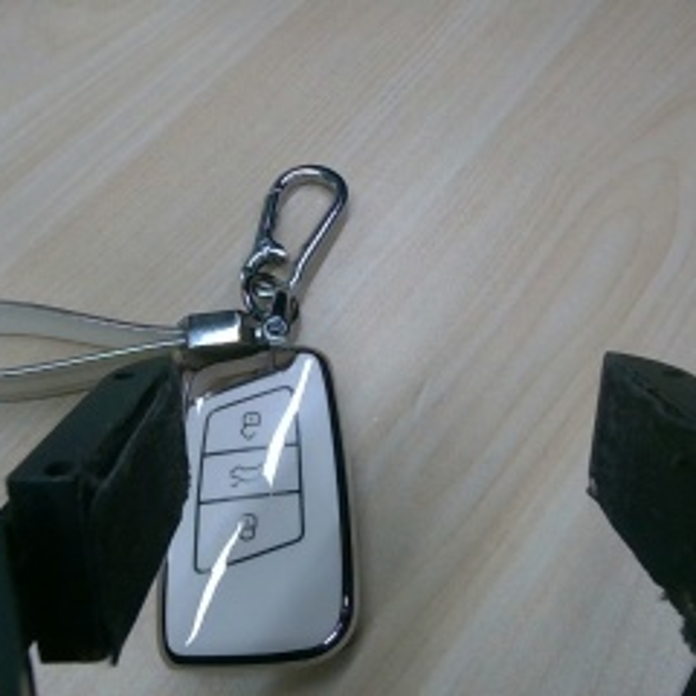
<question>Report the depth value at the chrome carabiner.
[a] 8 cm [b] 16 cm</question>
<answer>b</answer>
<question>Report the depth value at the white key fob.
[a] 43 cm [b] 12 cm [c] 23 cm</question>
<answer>b</answer>
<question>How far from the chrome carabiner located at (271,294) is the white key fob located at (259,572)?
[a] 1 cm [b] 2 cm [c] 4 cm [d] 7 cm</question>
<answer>d</answer>
